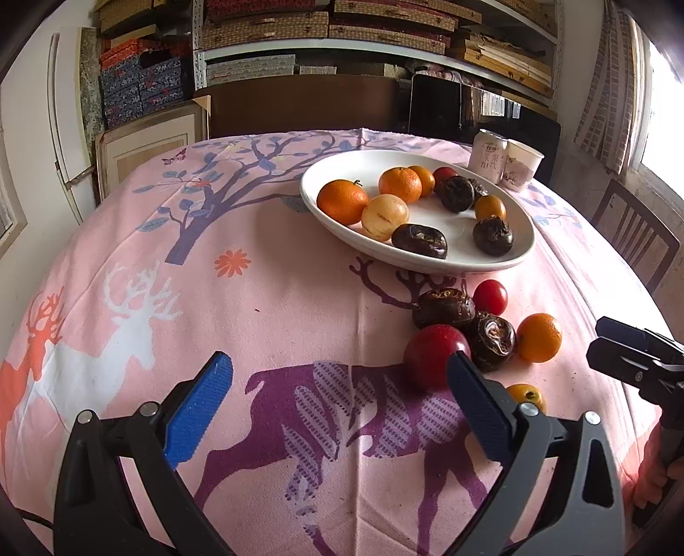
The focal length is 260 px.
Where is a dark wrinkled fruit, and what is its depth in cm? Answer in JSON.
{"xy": [423, 240], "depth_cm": 19.0}
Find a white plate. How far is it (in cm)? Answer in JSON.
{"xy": [355, 164], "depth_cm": 31.8}
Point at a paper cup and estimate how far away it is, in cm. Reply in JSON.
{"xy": [523, 161], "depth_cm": 33.0}
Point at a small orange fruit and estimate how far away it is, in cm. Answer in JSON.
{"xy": [540, 335], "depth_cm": 13.4}
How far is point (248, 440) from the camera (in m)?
0.11
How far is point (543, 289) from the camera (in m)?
0.20
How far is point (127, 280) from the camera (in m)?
0.18
